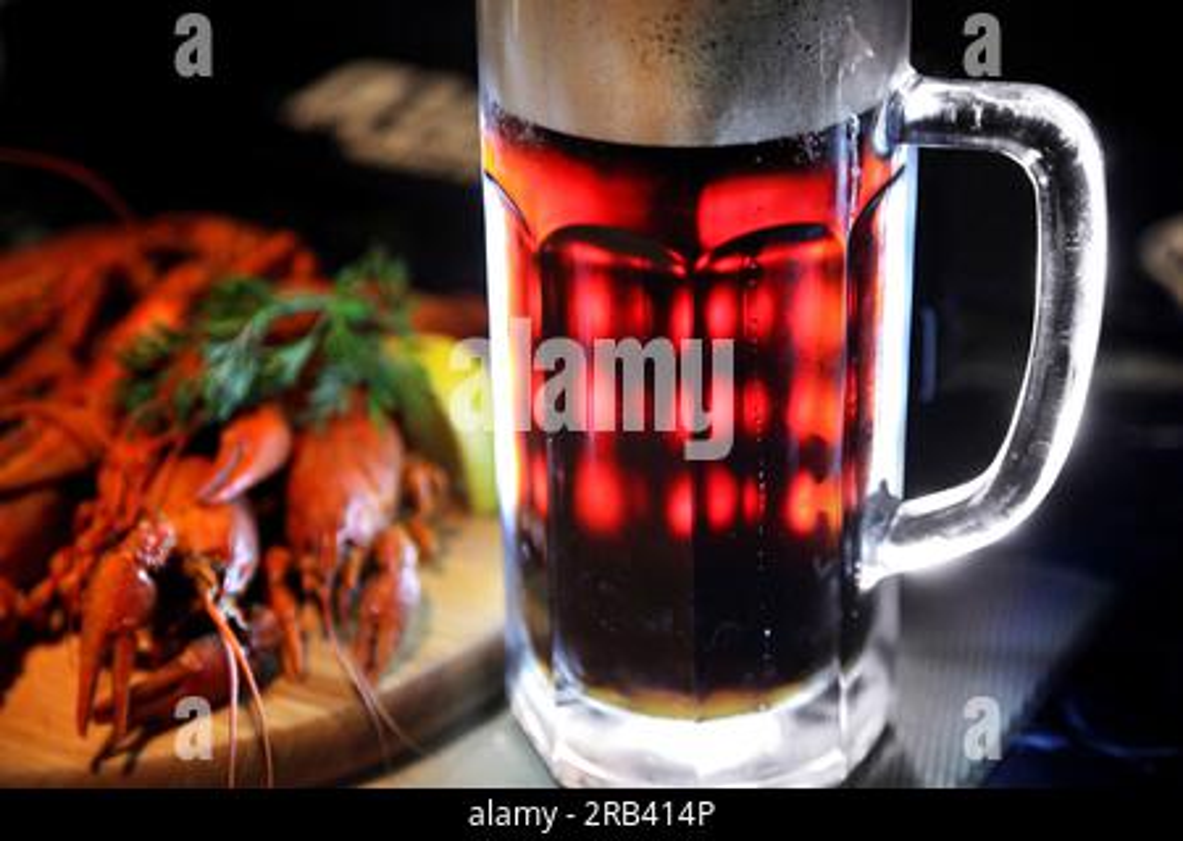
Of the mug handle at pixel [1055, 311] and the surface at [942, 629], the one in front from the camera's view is the mug handle at pixel [1055, 311].
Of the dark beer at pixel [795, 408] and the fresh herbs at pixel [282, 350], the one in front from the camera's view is the dark beer.
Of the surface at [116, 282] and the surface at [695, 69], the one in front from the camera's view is the surface at [695, 69].
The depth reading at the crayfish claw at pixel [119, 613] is 62 cm.
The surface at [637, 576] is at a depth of 60 cm.
